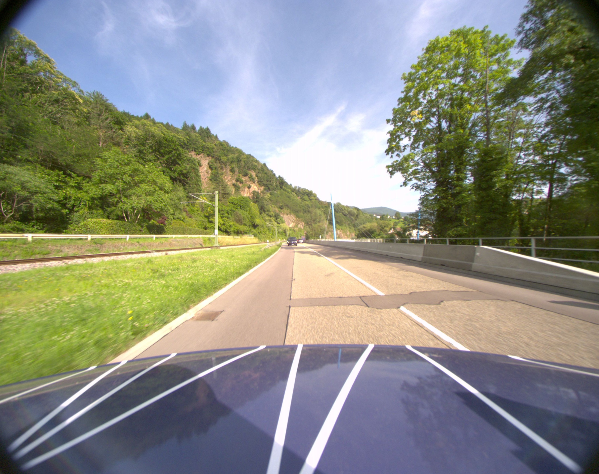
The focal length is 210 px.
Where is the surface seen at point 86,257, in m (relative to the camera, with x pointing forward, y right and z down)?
(15.52, -15.83, 1.34)

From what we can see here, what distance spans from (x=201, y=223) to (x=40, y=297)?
2056 inches

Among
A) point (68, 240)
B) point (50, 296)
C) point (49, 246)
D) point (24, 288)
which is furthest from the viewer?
point (68, 240)

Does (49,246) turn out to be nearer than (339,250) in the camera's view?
Yes

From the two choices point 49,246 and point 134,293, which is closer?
point 134,293

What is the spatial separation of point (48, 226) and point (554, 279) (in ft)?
127

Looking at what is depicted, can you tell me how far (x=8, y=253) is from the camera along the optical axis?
43.3 feet

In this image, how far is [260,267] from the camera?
12.3m

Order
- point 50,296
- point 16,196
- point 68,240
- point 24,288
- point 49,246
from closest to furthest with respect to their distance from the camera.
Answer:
point 50,296, point 24,288, point 49,246, point 68,240, point 16,196

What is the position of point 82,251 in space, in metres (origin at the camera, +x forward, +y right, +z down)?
(17.53, -18.18, 0.97)

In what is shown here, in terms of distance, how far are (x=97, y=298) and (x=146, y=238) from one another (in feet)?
80.6

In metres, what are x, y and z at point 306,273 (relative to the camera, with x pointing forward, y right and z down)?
(9.93, 0.27, 1.60)

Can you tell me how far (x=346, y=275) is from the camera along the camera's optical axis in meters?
9.10

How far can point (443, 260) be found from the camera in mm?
9095

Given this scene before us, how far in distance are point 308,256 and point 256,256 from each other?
4452 millimetres

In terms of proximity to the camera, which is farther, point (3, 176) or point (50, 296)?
point (3, 176)

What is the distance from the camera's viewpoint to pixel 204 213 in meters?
63.1

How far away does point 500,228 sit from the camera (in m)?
11.7

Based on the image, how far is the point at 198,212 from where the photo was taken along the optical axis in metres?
57.4

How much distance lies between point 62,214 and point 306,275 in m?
30.7

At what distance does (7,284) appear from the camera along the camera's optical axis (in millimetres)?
6530

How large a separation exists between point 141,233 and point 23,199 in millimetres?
10166

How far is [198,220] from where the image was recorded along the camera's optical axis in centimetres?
5382
